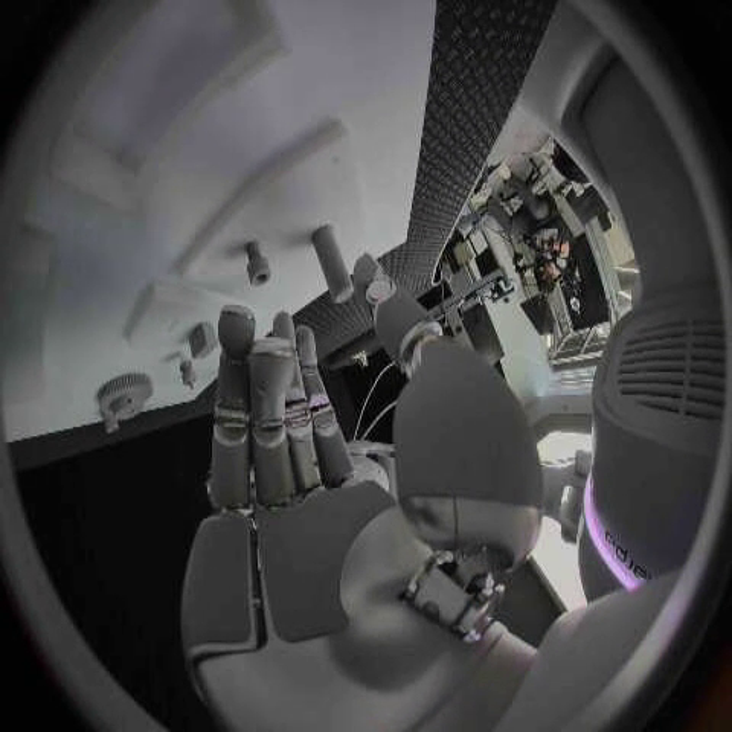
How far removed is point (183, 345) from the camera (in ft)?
0.453

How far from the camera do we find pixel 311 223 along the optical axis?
12.1cm

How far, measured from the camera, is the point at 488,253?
3.788ft

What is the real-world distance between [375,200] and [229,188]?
10.4cm

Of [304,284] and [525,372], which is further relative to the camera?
[525,372]

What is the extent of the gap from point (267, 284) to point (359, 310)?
261mm

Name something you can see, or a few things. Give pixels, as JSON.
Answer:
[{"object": "gear", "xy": [122, 395]}]

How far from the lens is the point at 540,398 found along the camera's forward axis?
2.877 metres

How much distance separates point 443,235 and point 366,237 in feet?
0.544

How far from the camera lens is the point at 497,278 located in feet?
3.423

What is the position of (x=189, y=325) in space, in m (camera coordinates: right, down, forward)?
(-0.133, -0.025, 0.124)

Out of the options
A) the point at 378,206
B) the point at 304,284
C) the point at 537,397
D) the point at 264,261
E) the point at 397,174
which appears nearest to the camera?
the point at 264,261

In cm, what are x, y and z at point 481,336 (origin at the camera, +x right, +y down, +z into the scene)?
(77.0, -14.8, 117.0)

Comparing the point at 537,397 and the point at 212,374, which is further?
the point at 537,397

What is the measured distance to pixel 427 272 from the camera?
15.97 inches

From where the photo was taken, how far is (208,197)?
2.56 inches

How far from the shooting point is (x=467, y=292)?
1126 millimetres

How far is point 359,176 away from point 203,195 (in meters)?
0.089
